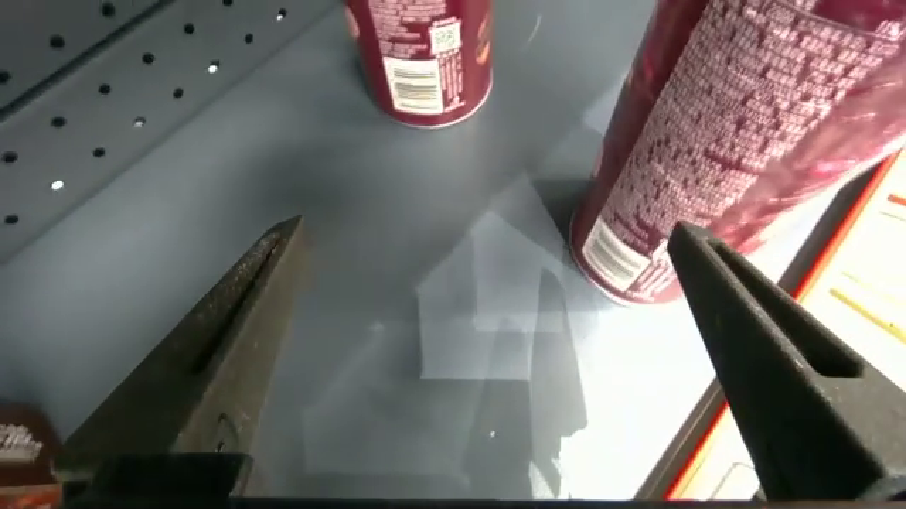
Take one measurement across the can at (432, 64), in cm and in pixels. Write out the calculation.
Real size ≈ 6.2 cm
Edge pixels: (361, 64), (490, 64)
Size in pixels = 490 − 361 = 129 px
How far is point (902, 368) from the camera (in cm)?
19.5
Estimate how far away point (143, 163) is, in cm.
24.7
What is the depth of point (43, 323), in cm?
21.4
